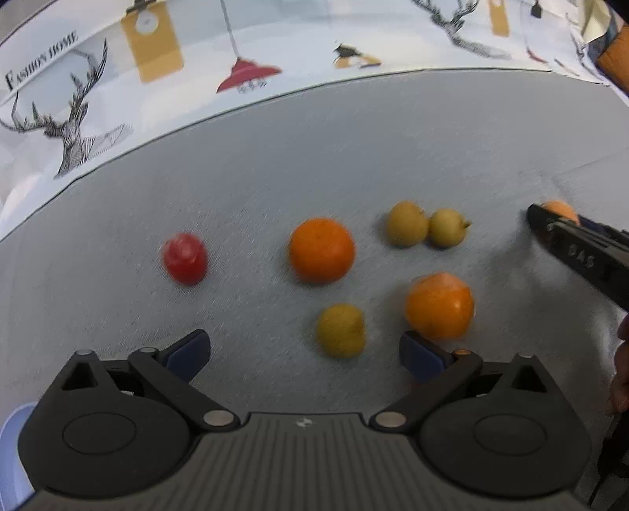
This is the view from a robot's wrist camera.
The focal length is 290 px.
The real-world width of the small orange at (322, 250) is close to 4 centimeters.
As far as I can tell, the grey bed sheet at (486, 144) is 23 centimeters from the camera.
